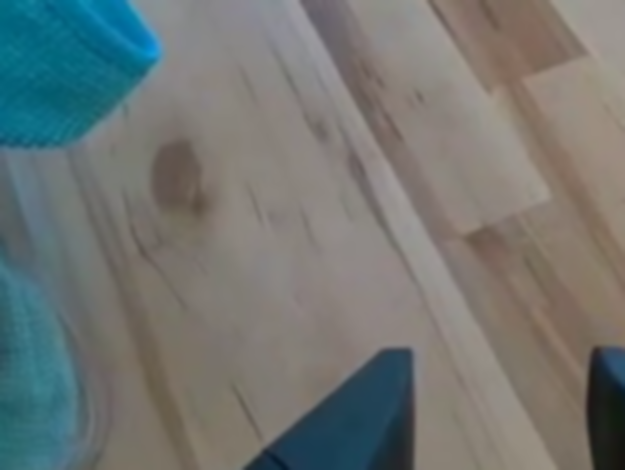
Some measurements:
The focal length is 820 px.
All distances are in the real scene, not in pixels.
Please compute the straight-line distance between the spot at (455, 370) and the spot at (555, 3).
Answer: It comes to 0.156 meters.
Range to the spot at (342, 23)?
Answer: Roughly 0.307 meters.
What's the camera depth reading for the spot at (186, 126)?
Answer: The spot at (186, 126) sits about 0.288 meters away.
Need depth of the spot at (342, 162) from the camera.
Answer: About 0.275 meters from the camera.
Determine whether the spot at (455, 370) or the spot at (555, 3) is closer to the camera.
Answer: the spot at (455, 370)
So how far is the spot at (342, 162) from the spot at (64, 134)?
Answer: The distance is about 0.118 meters.
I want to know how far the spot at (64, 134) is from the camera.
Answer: The depth is 0.174 meters.
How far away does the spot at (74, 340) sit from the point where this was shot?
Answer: Approximately 0.250 meters.
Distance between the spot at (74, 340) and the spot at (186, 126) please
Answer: Estimated: 0.082 meters.
